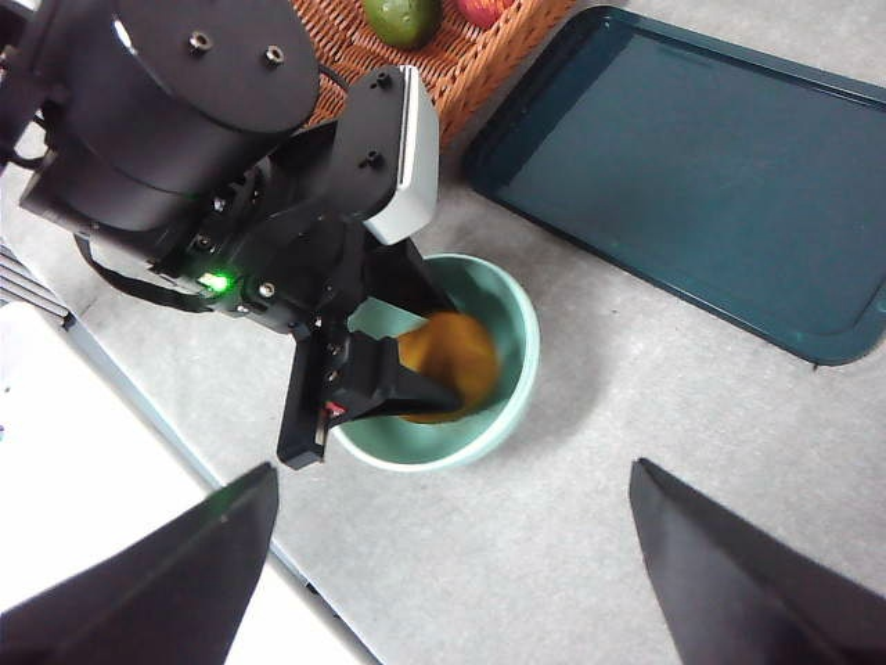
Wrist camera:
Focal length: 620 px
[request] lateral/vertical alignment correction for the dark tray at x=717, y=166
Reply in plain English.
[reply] 6.1 inches to the right and 1.1 inches up, then it's aligned.
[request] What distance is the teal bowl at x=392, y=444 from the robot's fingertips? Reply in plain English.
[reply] 8.1 inches.
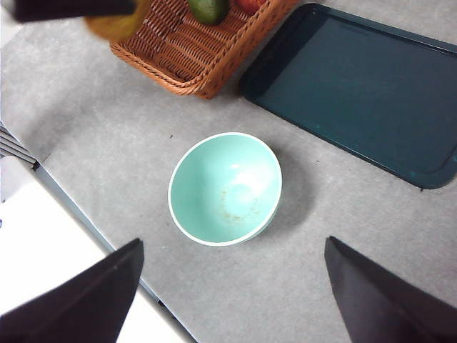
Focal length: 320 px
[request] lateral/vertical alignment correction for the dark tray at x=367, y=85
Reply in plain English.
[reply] 6.0 inches to the right and 1.1 inches up, then it's aligned.
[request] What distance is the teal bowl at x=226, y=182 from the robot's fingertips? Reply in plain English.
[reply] 9.9 inches.
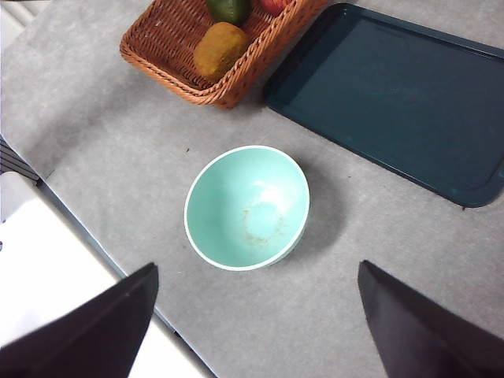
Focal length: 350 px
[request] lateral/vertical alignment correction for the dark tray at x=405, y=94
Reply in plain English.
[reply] 6.0 inches to the right and 1.1 inches up, then it's aligned.
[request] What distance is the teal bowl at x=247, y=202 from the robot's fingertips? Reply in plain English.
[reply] 9.8 inches.
